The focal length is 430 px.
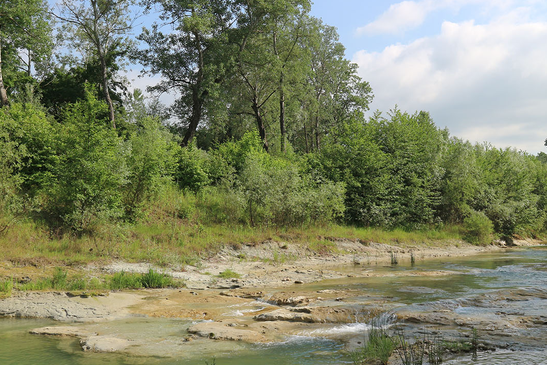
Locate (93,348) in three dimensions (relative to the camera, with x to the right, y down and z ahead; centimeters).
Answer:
(-403, 373, 1011)

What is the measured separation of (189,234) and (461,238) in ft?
84.6

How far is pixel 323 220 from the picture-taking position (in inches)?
1202

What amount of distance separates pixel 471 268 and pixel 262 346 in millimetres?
17637

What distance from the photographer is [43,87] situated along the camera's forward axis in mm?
38306

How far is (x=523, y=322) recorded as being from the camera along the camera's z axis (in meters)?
11.7

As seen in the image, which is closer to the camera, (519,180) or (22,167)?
(22,167)

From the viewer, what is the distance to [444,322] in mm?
11816

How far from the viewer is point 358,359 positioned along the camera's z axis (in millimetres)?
8928

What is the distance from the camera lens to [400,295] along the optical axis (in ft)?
51.5

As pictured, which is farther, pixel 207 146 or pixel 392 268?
pixel 207 146

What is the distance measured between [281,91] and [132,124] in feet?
49.5

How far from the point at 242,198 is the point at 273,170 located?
3.56 metres

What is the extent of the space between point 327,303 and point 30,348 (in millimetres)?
8386

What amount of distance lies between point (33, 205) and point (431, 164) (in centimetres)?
3241

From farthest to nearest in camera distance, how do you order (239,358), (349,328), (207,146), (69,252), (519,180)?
(207,146)
(519,180)
(69,252)
(349,328)
(239,358)

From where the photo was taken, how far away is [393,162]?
122 feet

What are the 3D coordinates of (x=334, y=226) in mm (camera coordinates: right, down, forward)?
(4506, 3201, 31690)

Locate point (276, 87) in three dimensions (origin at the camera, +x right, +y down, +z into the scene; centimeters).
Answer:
(28, -931, 4178)

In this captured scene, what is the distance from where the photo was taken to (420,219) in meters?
37.9

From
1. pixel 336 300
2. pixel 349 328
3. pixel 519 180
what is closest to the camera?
pixel 349 328

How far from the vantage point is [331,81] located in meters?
59.2

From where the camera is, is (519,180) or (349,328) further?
(519,180)
